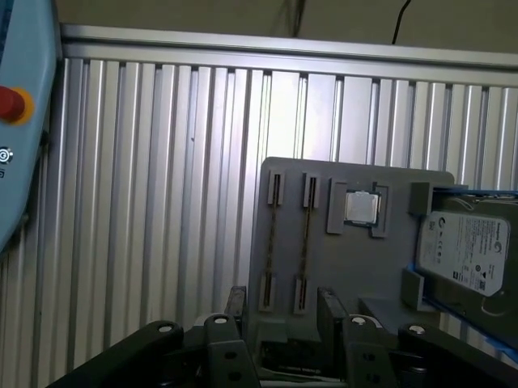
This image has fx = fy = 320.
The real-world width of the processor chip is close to 33 millimetres.
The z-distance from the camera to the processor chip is 331 millimetres.
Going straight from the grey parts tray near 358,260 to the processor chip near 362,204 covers 62 millimetres.
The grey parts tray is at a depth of 342 millimetres.
